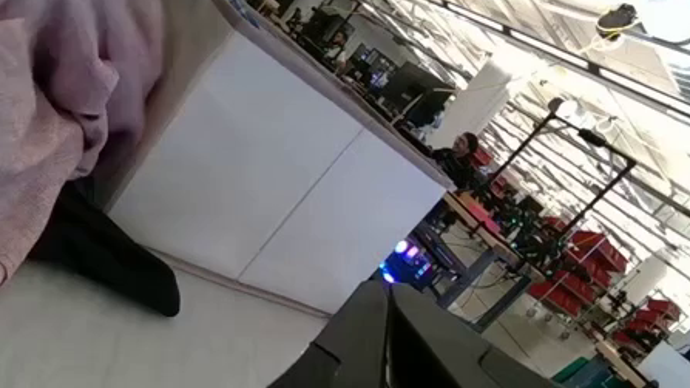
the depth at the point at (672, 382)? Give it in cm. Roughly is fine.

Looks like 253 cm.

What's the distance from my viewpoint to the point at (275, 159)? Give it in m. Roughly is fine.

It's 0.40 m away.

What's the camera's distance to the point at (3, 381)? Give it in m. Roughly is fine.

Estimated at 0.25 m.

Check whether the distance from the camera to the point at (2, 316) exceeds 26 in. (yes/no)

no

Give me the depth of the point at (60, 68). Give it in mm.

Close to 317 mm.

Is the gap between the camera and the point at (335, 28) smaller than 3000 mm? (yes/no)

no

